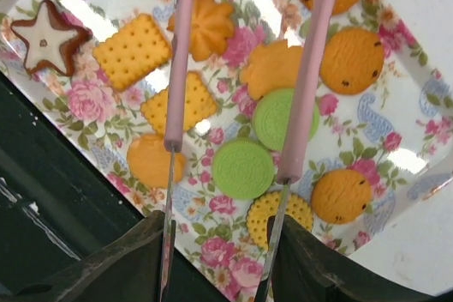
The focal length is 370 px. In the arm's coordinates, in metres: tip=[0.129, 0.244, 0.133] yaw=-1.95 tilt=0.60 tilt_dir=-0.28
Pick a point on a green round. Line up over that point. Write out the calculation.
Green round: pixel (243, 166)
Going straight down, the gripper lands at: (233, 150)
Offset right in the image ≈ 0.008 m
Offset up in the image ≈ -0.011 m
Image right, in the arm's axes = (cos(yaw), sin(yaw)) = (cos(-1.95), sin(-1.95)) = (-0.370, -0.929)
Image up, in the arm's axes = (-sin(yaw), cos(yaw)) = (0.929, -0.370)
Move = offset right · image right + offset up · image up = 0.008 · (-0.370, -0.929) + (-0.011) · (0.929, -0.370) = (-0.013, -0.003) m
Goal = tip + move = (0.129, 0.244) + (-0.013, -0.003) = (0.116, 0.241) m
Distance to move = √((-0.013)² + (-0.003)²) = 0.013 m
Lined up before the move (within 0.02 m)? 0.013 < 0.02, so yes
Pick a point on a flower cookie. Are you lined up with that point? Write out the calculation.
Flower cookie: pixel (212, 25)
Going straight down, the gripper lands at: (233, 150)
Offset right in the image ≈ -0.013 m
Offset up in the image ≈ 0.082 m
Image right, in the arm's axes = (cos(yaw), sin(yaw)) = (cos(-1.95), sin(-1.95)) = (-0.370, -0.929)
Image up, in the arm's axes = (-sin(yaw), cos(yaw)) = (0.929, -0.370)
Move = offset right · image right + offset up · image up = -0.013 · (-0.370, -0.929) + 0.082 · (0.929, -0.370) = (0.081, -0.018) m
Goal = tip + move = (0.129, 0.244) + (0.081, -0.018) = (0.210, 0.226) m
Distance to move = √(0.081² + (-0.018)²) = 0.083 m
Lined up (within 0.02 m)? 0.083 ≥ 0.02, so no
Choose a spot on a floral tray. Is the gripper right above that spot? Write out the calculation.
Floral tray: pixel (396, 132)
Going straight down, the gripper lands at: (233, 150)
Offset right in the image ≈ 0.115 m
Offset up in the image ≈ 0.012 m
Image right, in the arm's axes = (cos(yaw), sin(yaw)) = (cos(-1.95), sin(-1.95)) = (-0.370, -0.929)
Image up, in the arm's axes = (-sin(yaw), cos(yaw)) = (0.929, -0.370)
Move = offset right · image right + offset up · image up = 0.115 · (-0.370, -0.929) + 0.012 · (0.929, -0.370) = (-0.031, -0.111) m
Goal = tip + move = (0.129, 0.244) + (-0.031, -0.111) = (0.098, 0.133) m
Distance to move = √((-0.031)² + (-0.111)²) = 0.115 m
Lined up (within 0.02 m)? 0.115 ≥ 0.02, so no
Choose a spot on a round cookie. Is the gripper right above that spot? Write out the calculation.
Round cookie: pixel (351, 65)
Going straight down, the gripper lands at: (233, 150)
Offset right in the image ≈ 0.077 m
Offset up in the image ≈ 0.058 m
Image right, in the arm's axes = (cos(yaw), sin(yaw)) = (cos(-1.95), sin(-1.95)) = (-0.370, -0.929)
Image up, in the arm's axes = (-sin(yaw), cos(yaw)) = (0.929, -0.370)
Move = offset right · image right + offset up · image up = 0.077 · (-0.370, -0.929) + 0.058 · (0.929, -0.370) = (0.025, -0.093) m
Goal = tip + move = (0.129, 0.244) + (0.025, -0.093) = (0.154, 0.151) m
Distance to move = √(0.025² + (-0.093)²) = 0.096 m
Lined up (within 0.02 m)? 0.096 ≥ 0.02, so no
